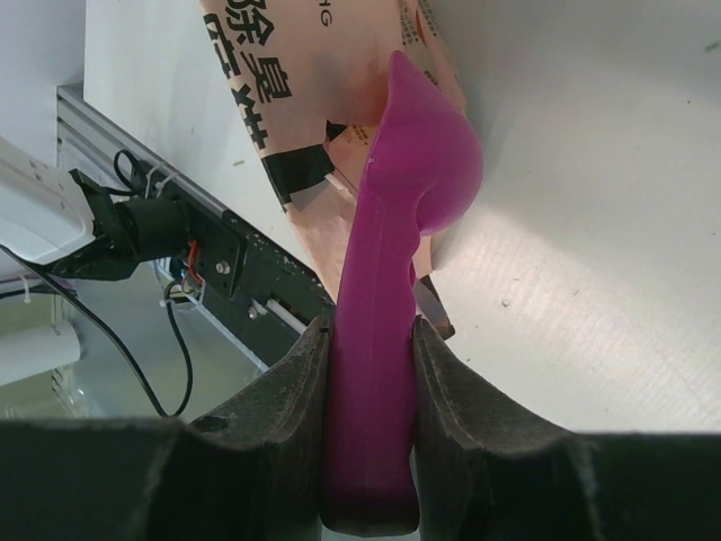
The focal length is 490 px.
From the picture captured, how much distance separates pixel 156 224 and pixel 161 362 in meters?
0.231

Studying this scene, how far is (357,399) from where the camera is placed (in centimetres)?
11.0

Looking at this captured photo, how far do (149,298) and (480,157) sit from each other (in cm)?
53.1

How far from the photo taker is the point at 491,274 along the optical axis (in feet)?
1.036

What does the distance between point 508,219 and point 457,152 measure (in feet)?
0.424

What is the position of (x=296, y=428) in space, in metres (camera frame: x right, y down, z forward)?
(-0.009, 0.023, 0.072)

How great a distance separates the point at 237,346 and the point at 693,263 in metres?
0.412

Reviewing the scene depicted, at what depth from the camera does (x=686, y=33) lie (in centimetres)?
22.5

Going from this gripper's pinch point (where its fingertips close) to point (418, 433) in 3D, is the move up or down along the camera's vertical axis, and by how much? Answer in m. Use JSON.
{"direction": "down", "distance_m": 0.020}

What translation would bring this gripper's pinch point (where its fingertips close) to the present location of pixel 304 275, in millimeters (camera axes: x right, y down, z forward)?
(-52, -13, 279)

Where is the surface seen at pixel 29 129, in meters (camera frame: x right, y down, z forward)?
(-0.443, -0.190, 0.663)

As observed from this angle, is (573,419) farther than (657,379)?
Yes

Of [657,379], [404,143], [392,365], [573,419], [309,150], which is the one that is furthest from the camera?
[573,419]

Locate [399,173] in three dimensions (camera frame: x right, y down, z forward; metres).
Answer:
(0.014, -0.035, 0.172)

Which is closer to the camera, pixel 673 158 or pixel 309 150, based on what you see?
pixel 309 150

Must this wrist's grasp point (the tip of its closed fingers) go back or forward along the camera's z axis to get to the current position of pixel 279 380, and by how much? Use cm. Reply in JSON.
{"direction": "back", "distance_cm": 5.4}

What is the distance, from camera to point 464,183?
18.6 cm

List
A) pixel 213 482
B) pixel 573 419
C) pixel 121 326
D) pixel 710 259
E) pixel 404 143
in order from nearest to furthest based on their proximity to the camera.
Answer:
pixel 213 482 < pixel 404 143 < pixel 710 259 < pixel 573 419 < pixel 121 326

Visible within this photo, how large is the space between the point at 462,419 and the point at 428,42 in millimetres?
255

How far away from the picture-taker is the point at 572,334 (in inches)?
11.40

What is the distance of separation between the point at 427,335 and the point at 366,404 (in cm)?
2.5

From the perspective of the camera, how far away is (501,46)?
0.923 ft

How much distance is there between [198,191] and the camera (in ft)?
1.663

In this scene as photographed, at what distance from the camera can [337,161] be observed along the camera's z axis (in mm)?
222

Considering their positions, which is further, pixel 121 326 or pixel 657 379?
pixel 121 326

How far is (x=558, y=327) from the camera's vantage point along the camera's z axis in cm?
29.5

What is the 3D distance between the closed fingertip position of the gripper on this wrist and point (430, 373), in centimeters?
5.2
